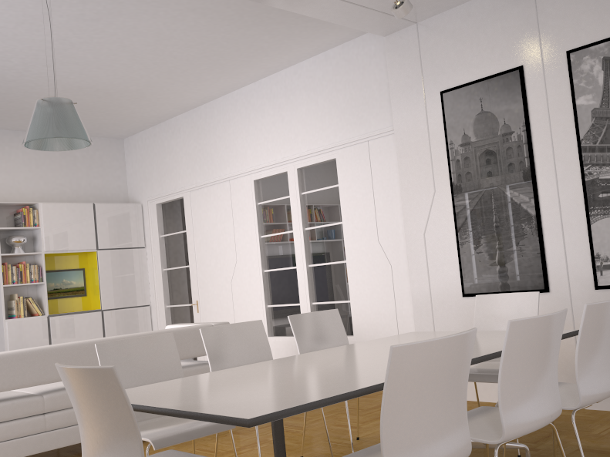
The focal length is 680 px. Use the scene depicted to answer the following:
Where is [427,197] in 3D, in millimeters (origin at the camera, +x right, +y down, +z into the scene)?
(1084, -272, 6034)

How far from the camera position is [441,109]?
233 inches

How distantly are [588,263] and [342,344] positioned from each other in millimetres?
1917

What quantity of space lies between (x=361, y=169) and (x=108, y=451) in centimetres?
473

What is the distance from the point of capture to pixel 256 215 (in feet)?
26.4

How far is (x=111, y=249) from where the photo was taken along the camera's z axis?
31.2ft

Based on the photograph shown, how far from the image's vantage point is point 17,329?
8.50 m

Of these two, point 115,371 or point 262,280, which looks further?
point 262,280

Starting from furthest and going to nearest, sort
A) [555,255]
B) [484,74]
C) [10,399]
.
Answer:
[484,74]
[555,255]
[10,399]

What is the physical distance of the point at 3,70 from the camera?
6.82 meters

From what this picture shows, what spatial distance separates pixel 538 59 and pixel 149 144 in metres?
6.00

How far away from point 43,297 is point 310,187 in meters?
3.96

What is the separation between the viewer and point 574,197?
5.06 m

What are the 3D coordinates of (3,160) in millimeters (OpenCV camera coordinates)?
(-3956, -890, 9029)

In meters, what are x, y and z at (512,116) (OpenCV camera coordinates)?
(1.64, -0.88, 5.40)

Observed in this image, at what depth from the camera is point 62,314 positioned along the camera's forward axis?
893 cm

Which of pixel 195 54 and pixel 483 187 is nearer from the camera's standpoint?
pixel 483 187

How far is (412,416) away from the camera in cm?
221

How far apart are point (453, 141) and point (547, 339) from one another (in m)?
3.27

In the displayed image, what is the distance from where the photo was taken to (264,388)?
285 cm

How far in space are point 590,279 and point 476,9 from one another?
2.38 m

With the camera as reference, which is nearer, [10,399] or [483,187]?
[10,399]

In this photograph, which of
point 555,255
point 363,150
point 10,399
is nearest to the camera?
point 10,399
